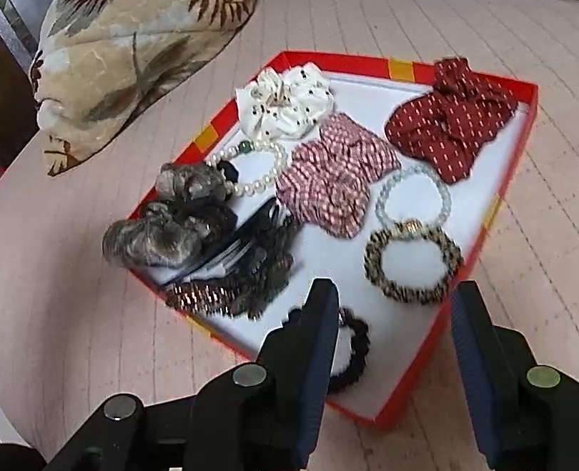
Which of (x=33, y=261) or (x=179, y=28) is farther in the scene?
(x=179, y=28)

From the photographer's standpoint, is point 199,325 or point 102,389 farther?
point 102,389

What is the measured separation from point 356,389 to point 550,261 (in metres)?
0.138

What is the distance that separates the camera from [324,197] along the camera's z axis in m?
0.275

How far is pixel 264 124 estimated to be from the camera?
37.3 centimetres

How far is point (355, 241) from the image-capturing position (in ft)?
0.946

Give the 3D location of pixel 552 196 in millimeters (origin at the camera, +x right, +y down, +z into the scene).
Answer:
(173, -23, 253)

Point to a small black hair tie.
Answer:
[354,347]

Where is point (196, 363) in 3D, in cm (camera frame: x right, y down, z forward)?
(-6.5, 8.7, 28.7)

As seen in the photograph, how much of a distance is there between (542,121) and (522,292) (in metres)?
0.149

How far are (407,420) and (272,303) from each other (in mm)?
114

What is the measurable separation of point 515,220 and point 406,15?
1.052 ft

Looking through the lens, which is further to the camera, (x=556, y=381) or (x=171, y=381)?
(x=171, y=381)

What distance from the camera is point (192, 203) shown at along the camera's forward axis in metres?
0.316

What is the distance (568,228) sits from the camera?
23.7cm

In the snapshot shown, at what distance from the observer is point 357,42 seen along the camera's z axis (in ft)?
1.487

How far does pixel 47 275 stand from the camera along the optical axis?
0.414m

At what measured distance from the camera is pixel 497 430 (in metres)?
0.068
